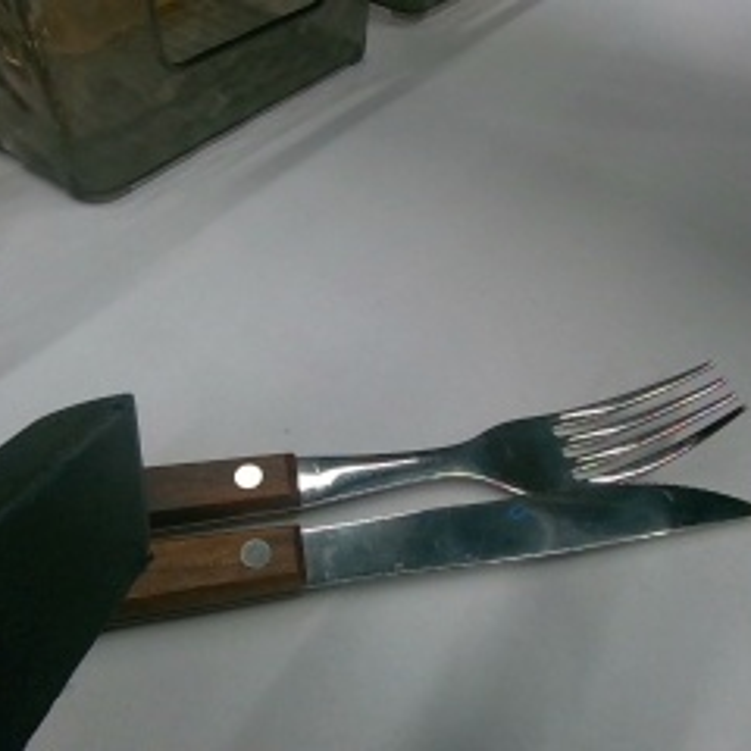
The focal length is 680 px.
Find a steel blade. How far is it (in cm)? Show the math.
Pixel: (521, 527)
Opposite edges: (526, 496), (534, 554)
Apparent span = sqrt((534 - 526)^2 + (554 - 496)^2) = 59 px
Real span: about 1.4 cm
Distance = focal length * real span / apparent span = 680 * 1.4 / 59 = 16.1 cm
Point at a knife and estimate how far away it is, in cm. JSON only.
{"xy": [220, 571], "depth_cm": 13.1}
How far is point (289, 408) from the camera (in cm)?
17.0
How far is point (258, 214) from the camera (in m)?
0.219
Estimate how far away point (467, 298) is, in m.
0.203
